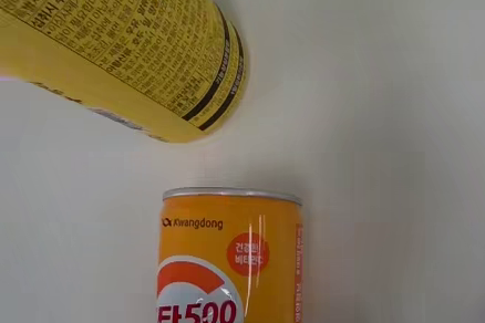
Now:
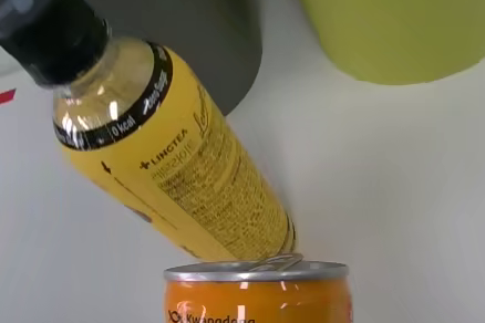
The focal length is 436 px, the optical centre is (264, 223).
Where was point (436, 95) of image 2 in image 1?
out of view
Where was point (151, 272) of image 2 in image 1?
[56, 143]
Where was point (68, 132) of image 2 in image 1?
out of view
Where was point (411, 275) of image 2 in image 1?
[426, 85]
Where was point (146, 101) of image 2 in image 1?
out of view
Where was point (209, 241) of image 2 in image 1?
[71, 63]
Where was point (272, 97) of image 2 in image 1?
out of view
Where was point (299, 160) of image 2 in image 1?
out of view
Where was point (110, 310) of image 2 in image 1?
[14, 202]
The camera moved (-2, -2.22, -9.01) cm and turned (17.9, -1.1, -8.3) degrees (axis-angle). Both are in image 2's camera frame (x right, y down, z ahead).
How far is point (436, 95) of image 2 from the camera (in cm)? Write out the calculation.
Same point in image 1: out of view, so can't triangulate
Depth by eye ≈ 31.1 cm
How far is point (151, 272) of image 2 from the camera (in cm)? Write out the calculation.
Same point in image 1: (56, 143)
Lens distortion: small
Without the rotation = (56, 143) rotated by (-17.9, 1.1, 8.3) degrees = (73, 252)
Disparity in x = 73 - 151 = -78 px
Pixels from centre = 73 - 264 = -191 px
Depth = (focal length * move right - pixels from centre * move ahead) / disparity = (436 * (-2) - (-191) * (-9.01)) / (-78) = (-872 - 1720.91) / (-78) = -2592.91 / (-78) = 33.2 cm
